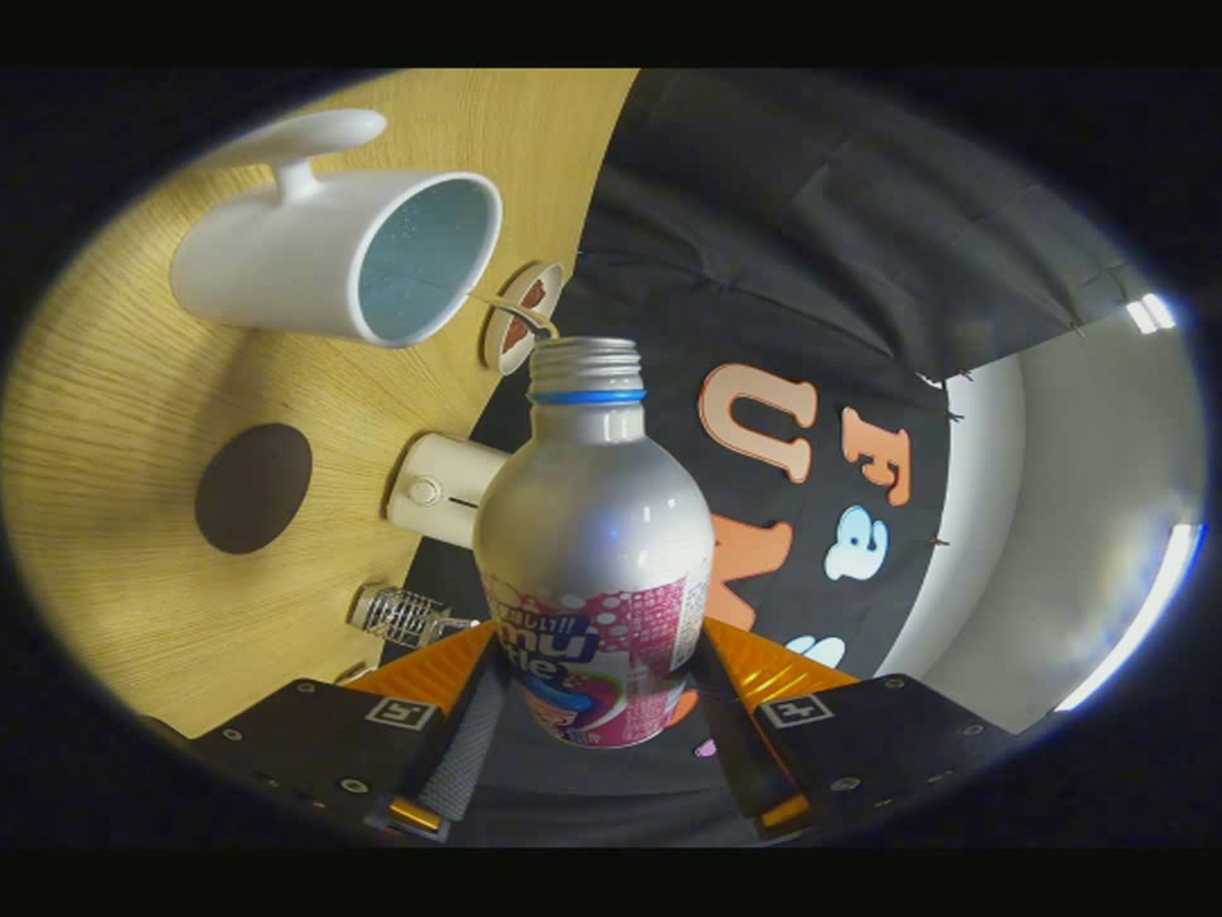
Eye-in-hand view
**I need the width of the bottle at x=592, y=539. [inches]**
2.4

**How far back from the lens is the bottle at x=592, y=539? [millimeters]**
92

